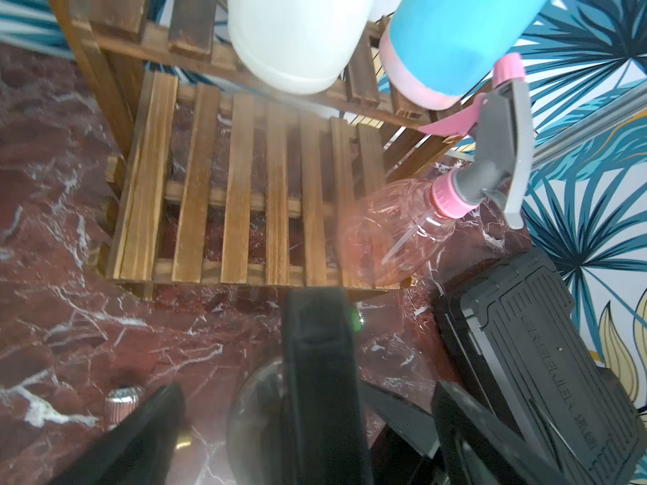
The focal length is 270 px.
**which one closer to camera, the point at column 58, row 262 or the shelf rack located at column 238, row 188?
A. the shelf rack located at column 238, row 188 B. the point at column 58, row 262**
A

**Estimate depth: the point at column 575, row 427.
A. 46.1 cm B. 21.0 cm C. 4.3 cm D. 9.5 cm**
A

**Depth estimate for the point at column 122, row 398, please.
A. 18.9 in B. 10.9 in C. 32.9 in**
B

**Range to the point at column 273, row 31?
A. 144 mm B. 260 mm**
A

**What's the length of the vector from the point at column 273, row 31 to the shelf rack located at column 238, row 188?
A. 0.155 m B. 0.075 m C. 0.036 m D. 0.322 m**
A

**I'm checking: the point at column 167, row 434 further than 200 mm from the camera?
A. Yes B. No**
B

